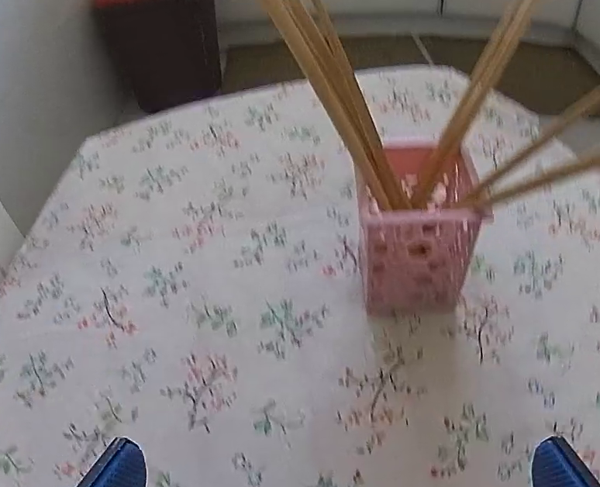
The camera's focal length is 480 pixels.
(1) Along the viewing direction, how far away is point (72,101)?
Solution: Maybe 80 cm.
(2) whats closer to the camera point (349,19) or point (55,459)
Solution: Point (55,459) is closer.
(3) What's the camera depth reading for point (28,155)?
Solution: Roughly 65 cm.
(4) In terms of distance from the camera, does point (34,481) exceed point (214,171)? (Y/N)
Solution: N
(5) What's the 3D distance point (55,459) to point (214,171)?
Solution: That's roughly 29 cm.
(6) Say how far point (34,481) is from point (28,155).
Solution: I get 55 cm.
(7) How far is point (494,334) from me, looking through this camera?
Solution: Close to 31 cm.
